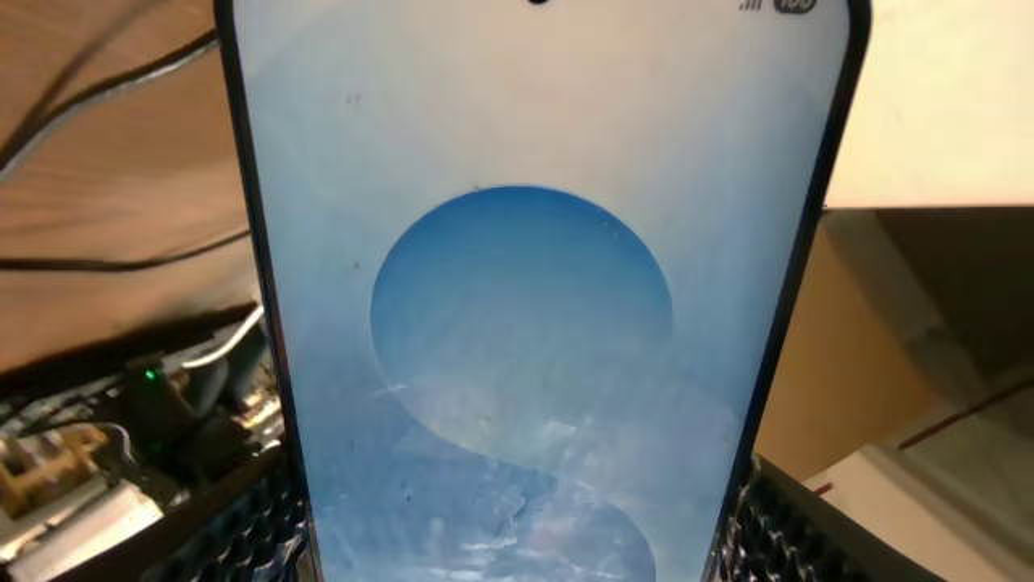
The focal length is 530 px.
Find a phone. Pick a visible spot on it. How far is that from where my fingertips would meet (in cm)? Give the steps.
Where the fingertips would meet: at (515, 477), depth: about 9.5 cm
Phone: at (537, 167), depth: about 6.9 cm
Forward = object depth - fingertip depth = 6.9 - 9.5 = -2.6 cm
Right of the fingertips: about 0.3 cm
Down from the fingertips: about -5.0 cm
Distance = sqrt(forward^2 + right^2 + down^2) = sqrt((-2.6)^2 + 0.3^2 + (-5.0)^2) = 5.6 cm
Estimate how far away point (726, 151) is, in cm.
6.7
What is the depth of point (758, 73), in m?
0.063
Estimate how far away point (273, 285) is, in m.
0.076
